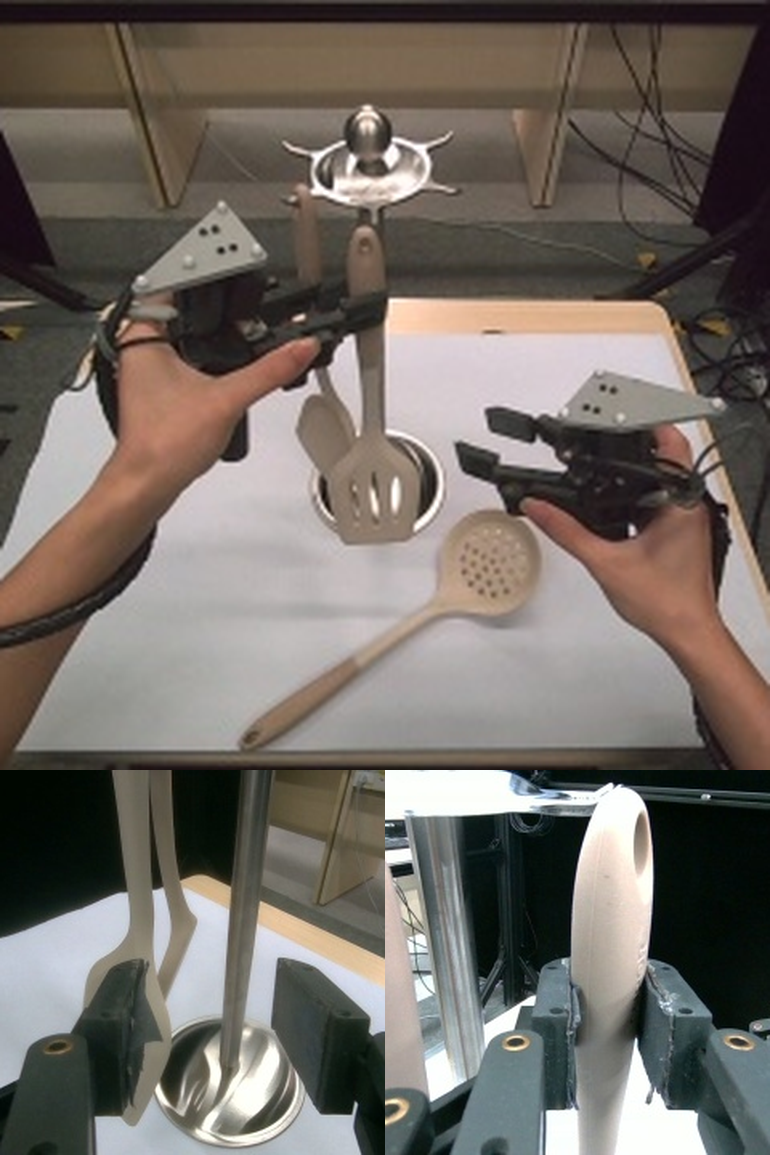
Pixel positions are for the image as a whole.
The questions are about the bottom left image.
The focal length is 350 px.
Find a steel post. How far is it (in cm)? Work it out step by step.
Location: (244, 907)
Endpoints: (229, 917), (256, 919)
Size in the image = √((256 − 229)² + (919 − 917)²) = 27 px
Real size ≈ 1.8 cm
Distance = focal length × real size ÷ size in the image = 350 × 1.8 ÷ 27 = 23.3 cm
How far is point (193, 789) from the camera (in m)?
1.431
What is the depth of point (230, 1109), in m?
0.317
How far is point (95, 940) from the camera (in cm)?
51.9
